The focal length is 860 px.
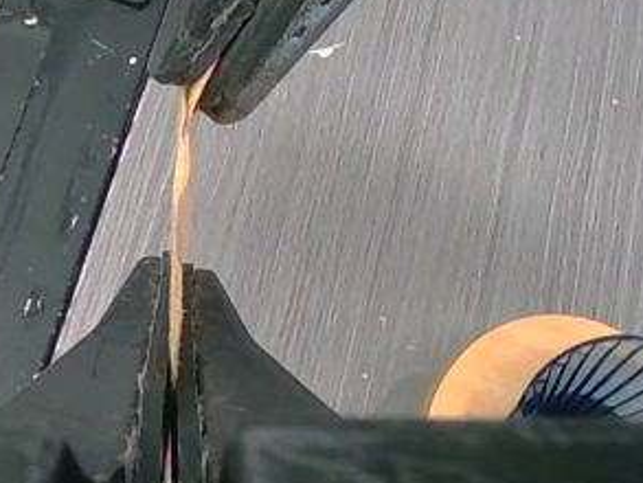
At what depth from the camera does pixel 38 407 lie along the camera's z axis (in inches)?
3.26

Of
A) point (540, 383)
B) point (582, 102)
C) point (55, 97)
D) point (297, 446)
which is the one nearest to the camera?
point (297, 446)

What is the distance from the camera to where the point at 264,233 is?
1.672ft

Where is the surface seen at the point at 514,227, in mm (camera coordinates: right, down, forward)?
(114, -10, 543)

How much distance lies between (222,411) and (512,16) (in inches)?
20.84

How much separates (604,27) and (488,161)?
0.13 m

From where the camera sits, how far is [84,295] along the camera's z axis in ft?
1.58

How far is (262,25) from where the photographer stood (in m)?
0.11

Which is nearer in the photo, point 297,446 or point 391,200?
point 297,446

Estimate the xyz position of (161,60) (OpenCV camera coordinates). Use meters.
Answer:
(-0.023, -0.026, 0.121)

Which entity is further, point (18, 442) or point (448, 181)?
point (448, 181)

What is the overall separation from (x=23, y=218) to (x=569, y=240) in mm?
328

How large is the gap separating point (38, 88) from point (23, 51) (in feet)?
0.08

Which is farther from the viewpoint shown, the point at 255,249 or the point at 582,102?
the point at 582,102

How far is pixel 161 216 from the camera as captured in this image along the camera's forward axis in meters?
0.50

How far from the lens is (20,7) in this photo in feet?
1.64

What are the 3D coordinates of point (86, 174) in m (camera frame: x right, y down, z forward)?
(-0.138, -0.039, 0.492)

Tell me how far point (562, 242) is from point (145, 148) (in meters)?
0.26

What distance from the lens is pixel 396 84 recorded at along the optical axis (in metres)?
0.55

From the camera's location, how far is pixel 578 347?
0.33 metres

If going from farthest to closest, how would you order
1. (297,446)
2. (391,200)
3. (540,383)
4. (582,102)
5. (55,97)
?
1. (582,102)
2. (391,200)
3. (55,97)
4. (540,383)
5. (297,446)

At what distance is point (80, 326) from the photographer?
0.48 meters

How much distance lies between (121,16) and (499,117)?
0.24 m
